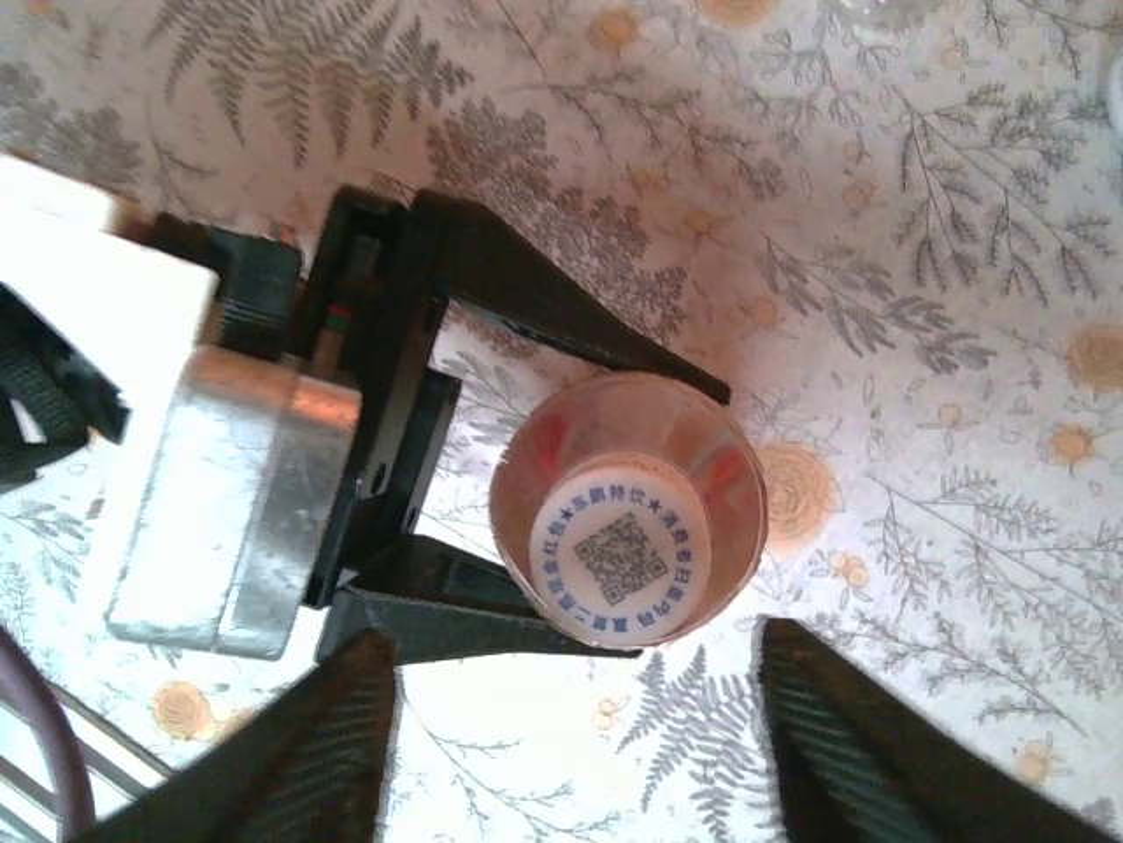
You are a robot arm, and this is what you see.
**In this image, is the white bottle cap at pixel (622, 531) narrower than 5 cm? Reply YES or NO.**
YES.

